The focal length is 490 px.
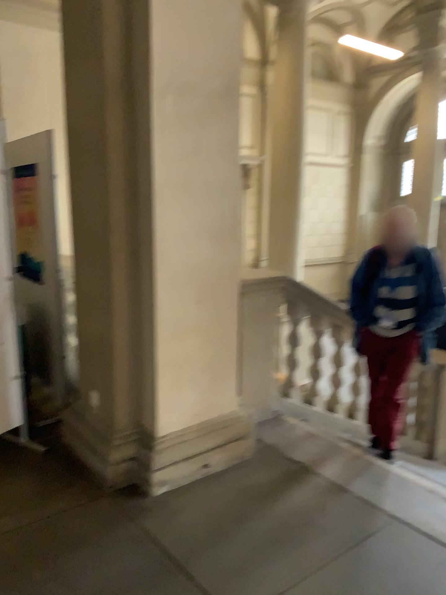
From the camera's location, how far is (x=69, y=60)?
261cm

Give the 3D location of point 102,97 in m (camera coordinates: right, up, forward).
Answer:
(-0.59, 0.96, 2.38)

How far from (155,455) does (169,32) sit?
82.2 inches

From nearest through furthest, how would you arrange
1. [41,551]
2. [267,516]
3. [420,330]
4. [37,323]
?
[41,551] → [267,516] → [420,330] → [37,323]

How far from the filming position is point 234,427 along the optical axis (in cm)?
286

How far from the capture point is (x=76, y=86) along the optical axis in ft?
8.50

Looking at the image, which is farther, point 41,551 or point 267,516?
point 267,516

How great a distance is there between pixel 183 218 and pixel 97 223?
0.45 m

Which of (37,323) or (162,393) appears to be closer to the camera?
(162,393)

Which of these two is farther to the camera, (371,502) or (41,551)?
(371,502)

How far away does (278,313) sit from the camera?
11.3 feet

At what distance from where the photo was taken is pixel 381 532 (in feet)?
7.41

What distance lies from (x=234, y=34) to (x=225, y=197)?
2.74ft

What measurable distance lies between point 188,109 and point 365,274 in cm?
153

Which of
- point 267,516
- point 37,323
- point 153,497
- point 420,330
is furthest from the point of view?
point 37,323

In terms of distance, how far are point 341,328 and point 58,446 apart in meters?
2.30

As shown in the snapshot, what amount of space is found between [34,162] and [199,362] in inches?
74.9

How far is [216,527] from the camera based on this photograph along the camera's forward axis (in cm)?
228

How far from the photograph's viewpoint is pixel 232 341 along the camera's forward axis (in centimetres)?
283

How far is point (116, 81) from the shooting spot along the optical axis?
2.38 meters

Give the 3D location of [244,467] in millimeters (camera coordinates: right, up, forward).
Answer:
(114, -978, 2809)

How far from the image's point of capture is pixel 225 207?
264cm

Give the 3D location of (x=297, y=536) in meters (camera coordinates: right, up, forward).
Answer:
(0.33, -1.09, 2.22)
